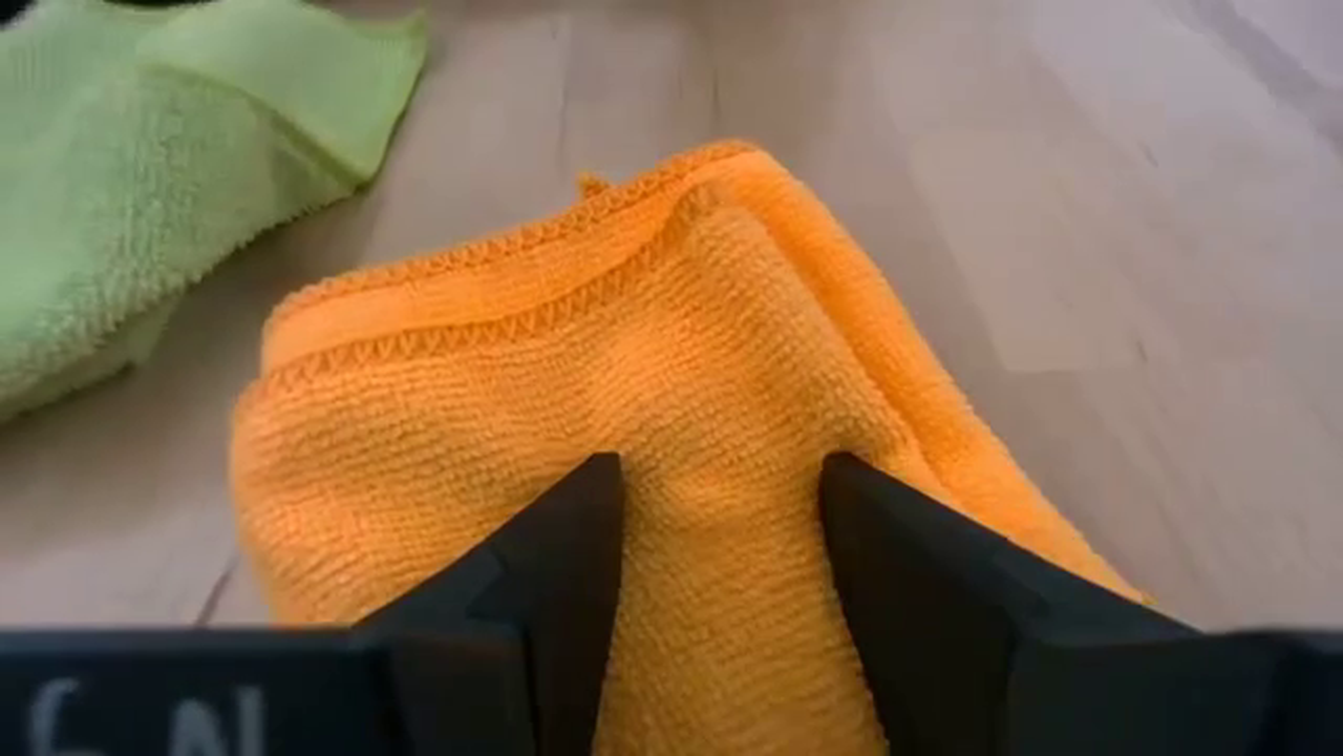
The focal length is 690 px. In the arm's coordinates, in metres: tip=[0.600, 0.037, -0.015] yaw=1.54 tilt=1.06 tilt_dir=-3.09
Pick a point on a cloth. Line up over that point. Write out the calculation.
Cloth: pixel (198, 122)
Spot straight below the gripper: (734, 495)
Error right in the image ≈ -0.117 m
Error up in the image ≈ 0.090 m
Image right, in the arm's axes = (cos(yaw), sin(yaw)) = (cos(1.54), sin(1.54)) = (0.031, 1.000)
Image up, in the arm's axes = (-sin(yaw), cos(yaw)) = (-1.000, 0.031)
Move = error right × image right + error up × image up = -0.117 × (0.031, 1.000) + 0.090 × (-1.000, 0.031) = (-0.094, -0.114) m
Goal = tip + move = (0.600, 0.037) + (-0.094, -0.114) = (0.506, -0.077) m
Length of the move = √((-0.094)² + (-0.114)²) = 0.148 m
Lined up already (within 0.02 m)? 0.148 ≥ 0.02, so no
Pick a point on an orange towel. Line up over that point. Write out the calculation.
Orange towel: pixel (674, 328)
Spot straight below the gripper: (734, 495)
Error right in the image ≈ -0.008 m
Error up in the image ≈ 0.025 m
Image right, in the arm's axes = (cos(yaw), sin(yaw)) = (cos(1.54), sin(1.54)) = (0.031, 1.000)
Image up, in the arm's axes = (-sin(yaw), cos(yaw)) = (-1.000, 0.031)
Move = error right × image right + error up × image up = -0.008 × (0.031, 1.000) + 0.025 × (-1.000, 0.031) = (-0.025, -0.007) m
Goal = tip + move = (0.600, 0.037) + (-0.025, -0.007) = (0.575, 0.030) m
Length of the move = √((-0.025)² + (-0.007)²) = 0.026 m
Lined up already (within 0.02 m)? 0.026 ≥ 0.02, so no
